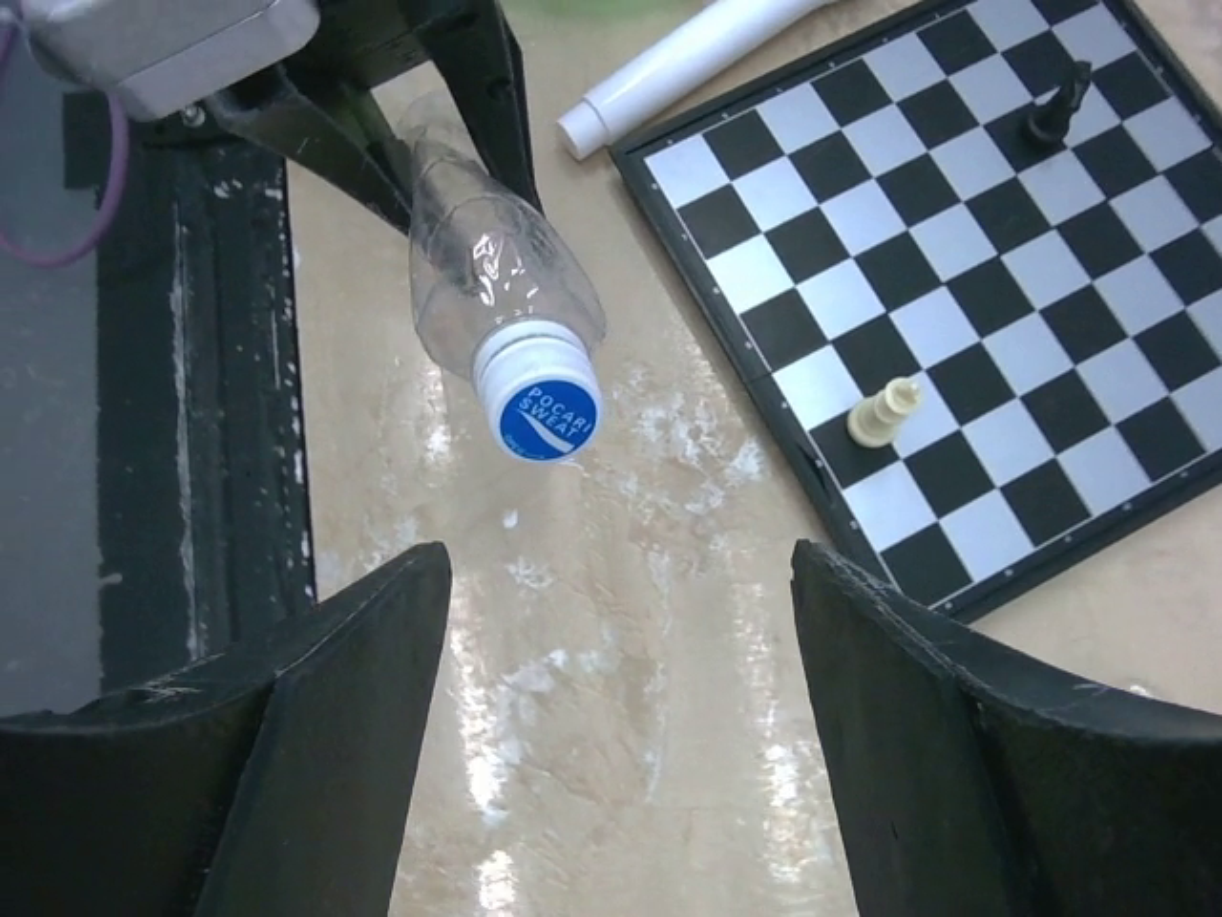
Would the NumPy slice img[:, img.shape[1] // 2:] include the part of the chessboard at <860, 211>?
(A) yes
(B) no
(A) yes
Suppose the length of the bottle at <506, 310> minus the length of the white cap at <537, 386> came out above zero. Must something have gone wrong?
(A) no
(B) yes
(A) no
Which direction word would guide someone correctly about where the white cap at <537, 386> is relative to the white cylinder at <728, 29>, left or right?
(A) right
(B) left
(B) left
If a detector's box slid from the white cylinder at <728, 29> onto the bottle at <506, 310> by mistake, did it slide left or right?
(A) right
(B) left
(B) left
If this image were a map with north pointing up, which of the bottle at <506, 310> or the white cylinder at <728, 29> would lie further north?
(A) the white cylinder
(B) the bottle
(A) the white cylinder
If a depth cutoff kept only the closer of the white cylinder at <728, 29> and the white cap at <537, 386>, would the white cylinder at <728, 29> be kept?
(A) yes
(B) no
(B) no
